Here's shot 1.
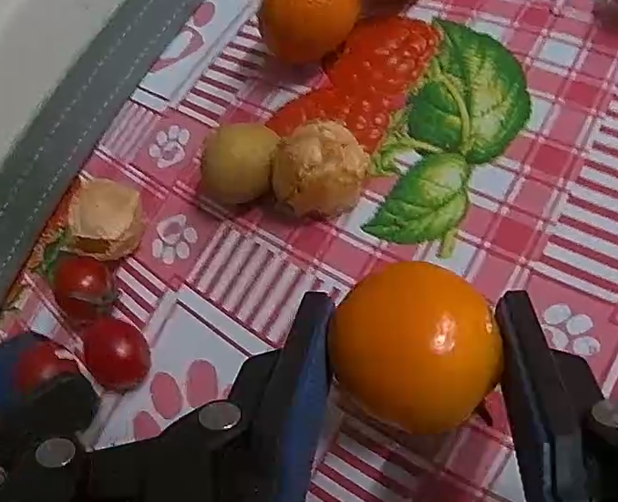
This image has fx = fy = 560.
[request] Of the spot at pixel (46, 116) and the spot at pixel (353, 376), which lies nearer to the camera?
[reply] The closer one is the spot at pixel (353, 376).
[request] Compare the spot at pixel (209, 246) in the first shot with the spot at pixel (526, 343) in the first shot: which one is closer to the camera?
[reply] Should be the spot at pixel (526, 343) in the first shot.
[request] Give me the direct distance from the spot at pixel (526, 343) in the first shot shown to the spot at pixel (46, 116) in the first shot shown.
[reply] Around 0.195 meters.
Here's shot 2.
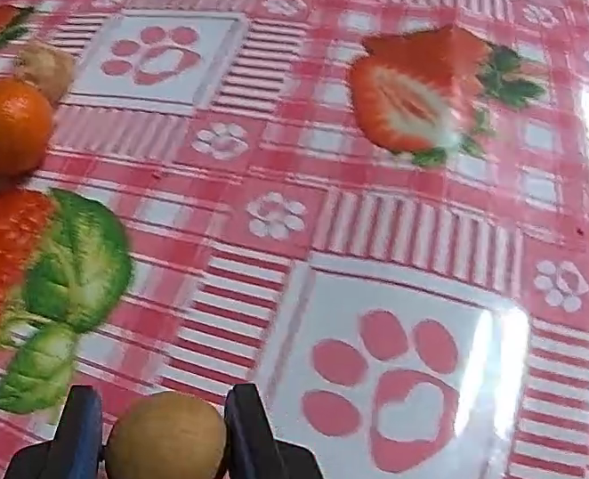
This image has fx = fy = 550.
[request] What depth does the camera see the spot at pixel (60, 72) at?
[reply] The spot at pixel (60, 72) sits about 0.208 meters away.
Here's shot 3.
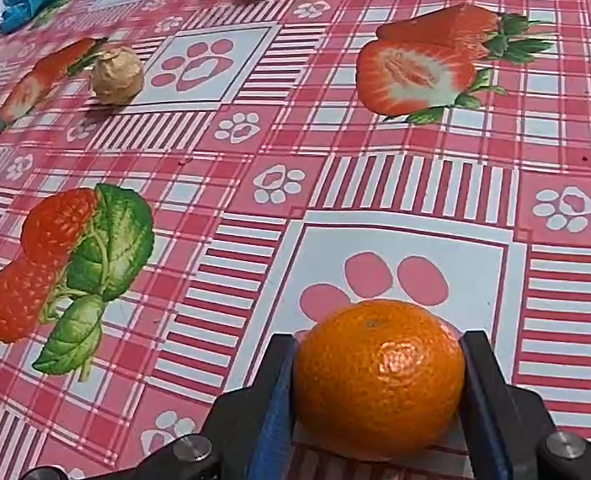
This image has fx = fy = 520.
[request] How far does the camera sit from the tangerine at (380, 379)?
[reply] Roughly 0.096 meters from the viewpoint.
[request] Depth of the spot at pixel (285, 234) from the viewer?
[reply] Close to 0.167 meters.
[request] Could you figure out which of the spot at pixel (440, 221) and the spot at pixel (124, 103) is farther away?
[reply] The spot at pixel (124, 103), by depth.
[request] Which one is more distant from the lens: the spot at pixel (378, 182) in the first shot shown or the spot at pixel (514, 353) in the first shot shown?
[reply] My answer is the spot at pixel (378, 182) in the first shot shown.
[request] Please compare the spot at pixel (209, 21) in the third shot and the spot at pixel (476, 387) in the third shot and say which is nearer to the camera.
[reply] The spot at pixel (476, 387) in the third shot is closer.
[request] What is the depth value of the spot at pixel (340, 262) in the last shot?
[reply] The depth is 0.155 meters.
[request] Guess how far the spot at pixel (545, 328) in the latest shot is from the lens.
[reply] 0.123 meters.
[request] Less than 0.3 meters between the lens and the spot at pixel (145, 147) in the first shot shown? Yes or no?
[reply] yes
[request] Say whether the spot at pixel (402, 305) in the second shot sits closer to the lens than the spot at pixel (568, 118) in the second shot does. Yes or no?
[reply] yes
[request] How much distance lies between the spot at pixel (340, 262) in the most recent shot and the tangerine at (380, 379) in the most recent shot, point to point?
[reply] It comes to 0.062 meters.
